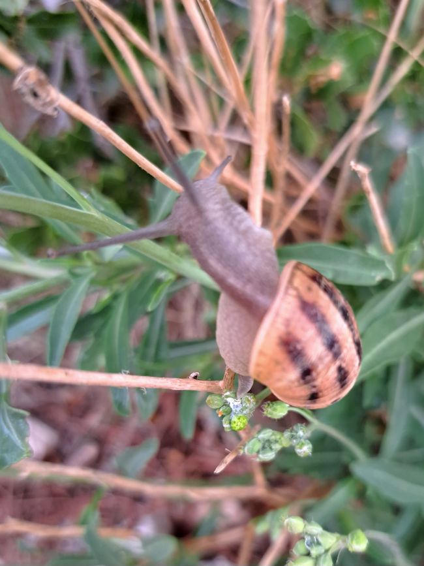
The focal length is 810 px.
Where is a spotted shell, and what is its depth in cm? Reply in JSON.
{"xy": [307, 341], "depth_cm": 11.2}
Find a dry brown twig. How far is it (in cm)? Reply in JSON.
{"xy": [149, 487], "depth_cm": 16.4}
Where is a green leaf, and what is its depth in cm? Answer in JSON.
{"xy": [119, 351], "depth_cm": 14.0}
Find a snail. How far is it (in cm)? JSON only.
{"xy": [261, 301], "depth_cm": 12.2}
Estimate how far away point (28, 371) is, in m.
0.101
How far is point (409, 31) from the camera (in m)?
0.157
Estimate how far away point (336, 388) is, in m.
0.116
